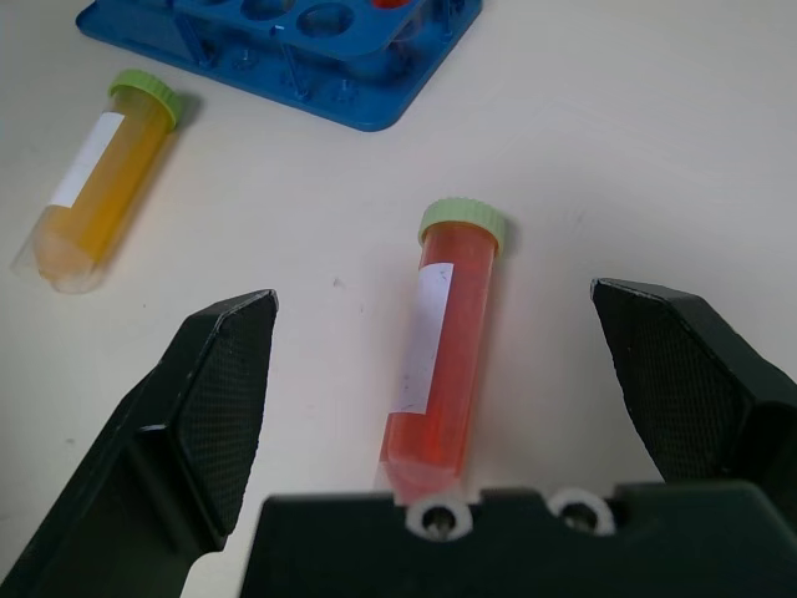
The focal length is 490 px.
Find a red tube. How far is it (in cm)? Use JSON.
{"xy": [443, 363], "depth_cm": 16.6}
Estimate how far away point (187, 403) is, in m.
0.064
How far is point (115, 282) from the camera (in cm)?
22.7
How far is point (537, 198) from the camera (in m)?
0.217
